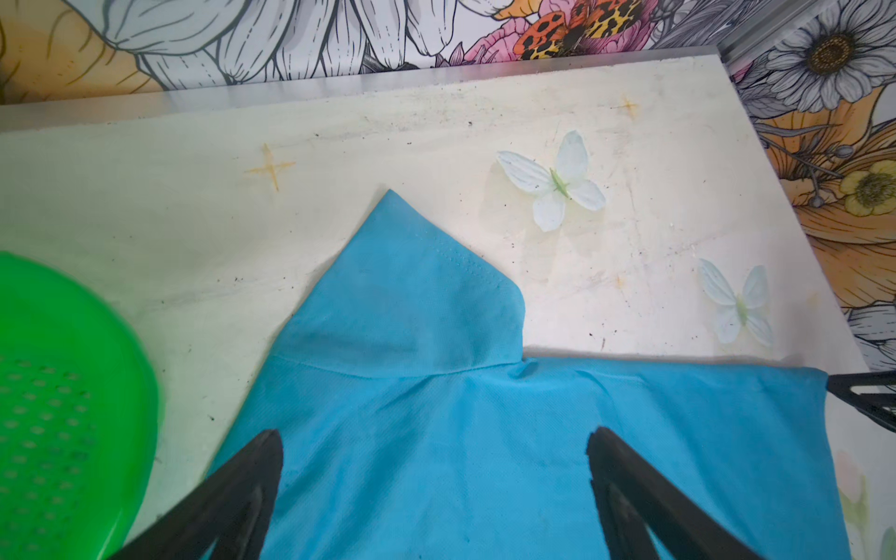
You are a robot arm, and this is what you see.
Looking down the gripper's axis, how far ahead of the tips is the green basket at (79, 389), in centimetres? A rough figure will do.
approximately 2 centimetres
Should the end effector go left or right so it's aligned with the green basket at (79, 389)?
left
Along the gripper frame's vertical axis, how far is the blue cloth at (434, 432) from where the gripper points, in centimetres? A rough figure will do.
11 centimetres down
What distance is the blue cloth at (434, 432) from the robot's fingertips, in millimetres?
approximately 141 millimetres
